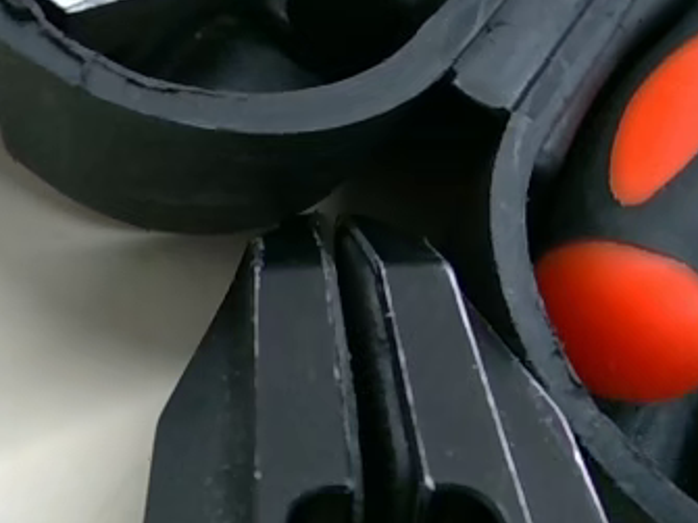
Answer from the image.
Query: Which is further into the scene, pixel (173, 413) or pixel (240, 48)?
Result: Pixel (240, 48).
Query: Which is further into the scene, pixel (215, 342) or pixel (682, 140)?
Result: Pixel (682, 140).
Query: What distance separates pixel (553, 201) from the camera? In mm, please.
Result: 98 millimetres.
